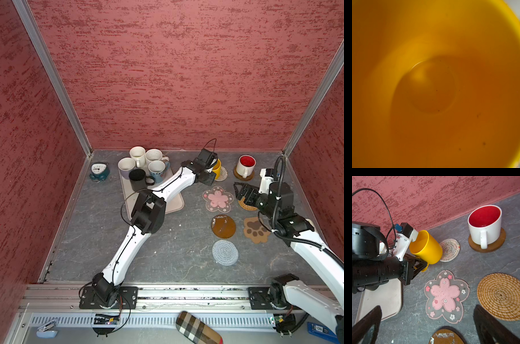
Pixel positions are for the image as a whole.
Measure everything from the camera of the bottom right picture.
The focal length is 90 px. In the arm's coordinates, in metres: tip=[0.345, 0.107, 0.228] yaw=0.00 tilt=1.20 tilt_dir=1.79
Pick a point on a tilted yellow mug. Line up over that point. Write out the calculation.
Tilted yellow mug: at (427, 247)
Going straight down, the gripper lands at: (467, 326)
Error right in the image ≈ -0.039 m
Error up in the image ≈ 0.174 m
Image right, in the arm's axes = (cos(yaw), sin(yaw)) = (cos(0.00), sin(0.00)) = (1.000, 0.000)
Image up, in the arm's axes = (-sin(yaw), cos(yaw)) = (0.000, 1.000)
Move = error right · image right + error up · image up = -0.039 · (1.000, 0.000) + 0.174 · (0.000, 1.000) = (-0.039, 0.174) m
New position = tip + move = (0.345, 0.107) + (-0.039, 0.174) = (0.306, 0.281) m
Distance to move = √((-0.039)² + 0.174²) = 0.178 m
Lined up already (within 0.02 m)? 0.178 ≥ 0.02, so no
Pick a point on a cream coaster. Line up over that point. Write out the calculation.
Cream coaster: at (450, 250)
Going straight down, the gripper lands at: (467, 326)
Error right in the image ≈ 0.004 m
Error up in the image ≈ 0.238 m
Image right, in the arm's axes = (cos(yaw), sin(yaw)) = (cos(0.00), sin(0.00)) = (1.000, 0.000)
Image up, in the arm's axes = (-sin(yaw), cos(yaw)) = (0.000, 1.000)
Move = error right · image right + error up · image up = 0.004 · (1.000, 0.000) + 0.238 · (0.000, 1.000) = (0.004, 0.238) m
New position = tip + move = (0.345, 0.107) + (0.004, 0.238) = (0.349, 0.345) m
Distance to move = √(0.004² + 0.238²) = 0.238 m
Lined up already (within 0.02 m)? 0.238 ≥ 0.02, so no
